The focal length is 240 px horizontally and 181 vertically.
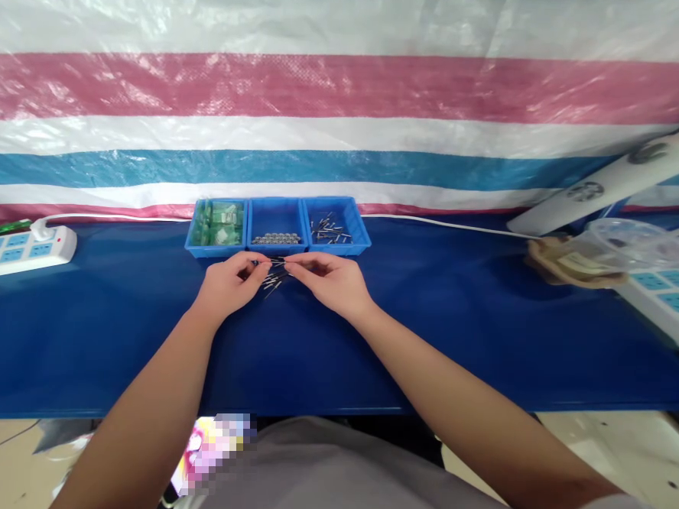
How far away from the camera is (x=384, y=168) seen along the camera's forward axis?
434 mm

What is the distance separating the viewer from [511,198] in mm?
556

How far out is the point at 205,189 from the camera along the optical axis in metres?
0.379

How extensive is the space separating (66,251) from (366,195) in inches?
22.07

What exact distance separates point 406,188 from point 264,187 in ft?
0.842

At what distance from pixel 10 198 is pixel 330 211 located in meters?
0.598

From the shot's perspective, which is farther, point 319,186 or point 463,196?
point 463,196

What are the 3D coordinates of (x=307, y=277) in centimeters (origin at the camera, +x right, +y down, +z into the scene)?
(-4.1, 4.0, 31.3)

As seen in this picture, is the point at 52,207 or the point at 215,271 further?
the point at 52,207

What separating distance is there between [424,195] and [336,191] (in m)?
0.158

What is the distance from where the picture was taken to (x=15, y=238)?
26.9cm

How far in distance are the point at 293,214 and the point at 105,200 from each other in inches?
13.68

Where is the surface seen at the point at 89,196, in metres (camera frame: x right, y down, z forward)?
(-0.425, -0.136, 0.309)

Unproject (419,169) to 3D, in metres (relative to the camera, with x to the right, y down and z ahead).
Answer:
(0.121, -0.182, 0.447)

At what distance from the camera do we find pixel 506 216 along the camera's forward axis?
0.593 meters

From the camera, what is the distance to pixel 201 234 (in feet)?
1.194

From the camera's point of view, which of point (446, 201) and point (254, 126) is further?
point (446, 201)

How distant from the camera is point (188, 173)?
0.338m

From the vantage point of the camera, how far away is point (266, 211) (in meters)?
0.449

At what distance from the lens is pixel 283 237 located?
1.317ft

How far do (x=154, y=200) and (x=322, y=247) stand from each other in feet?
1.066
